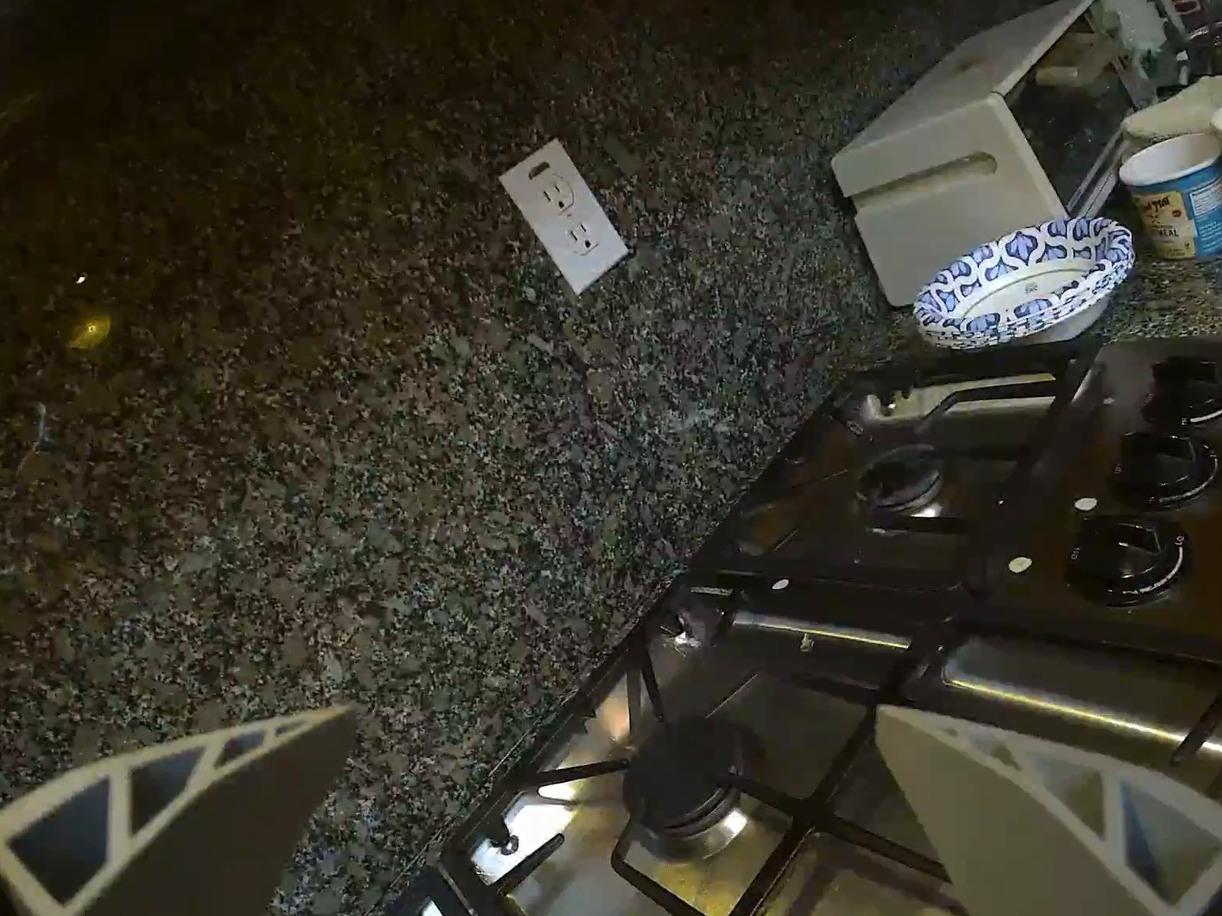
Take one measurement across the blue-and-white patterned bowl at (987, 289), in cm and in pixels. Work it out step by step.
Physical span ≈ 17.6 cm
Edge pixels: (914, 315), (1132, 259)
Span in pixels = √((1132 - 914)² + (315 - 259)²) = 225 px
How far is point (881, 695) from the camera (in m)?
0.422
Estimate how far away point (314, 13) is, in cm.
50.4
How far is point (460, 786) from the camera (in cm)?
59.3
